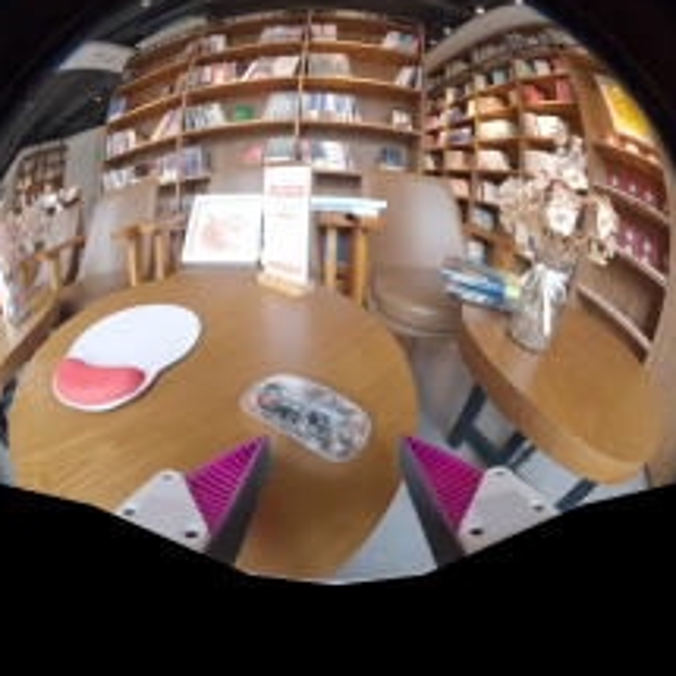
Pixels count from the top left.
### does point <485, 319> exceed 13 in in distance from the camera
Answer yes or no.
yes

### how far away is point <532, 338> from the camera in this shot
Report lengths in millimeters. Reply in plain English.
Looking through the camera, point <532, 338> is about 361 mm away.

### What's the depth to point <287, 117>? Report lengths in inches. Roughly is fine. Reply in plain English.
Along the camera's viewing axis, point <287, 117> is 56 in out.

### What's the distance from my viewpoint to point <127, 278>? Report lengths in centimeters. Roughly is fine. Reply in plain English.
Relative to the camera, point <127, 278> sits at a depth of 82 cm.

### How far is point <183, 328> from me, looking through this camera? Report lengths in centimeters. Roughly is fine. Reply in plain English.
Point <183, 328> appears at a camera distance of 35 cm.

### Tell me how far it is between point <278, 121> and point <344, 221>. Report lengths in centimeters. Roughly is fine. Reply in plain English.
The distance from point <278, 121> to point <344, 221> is 143 cm.

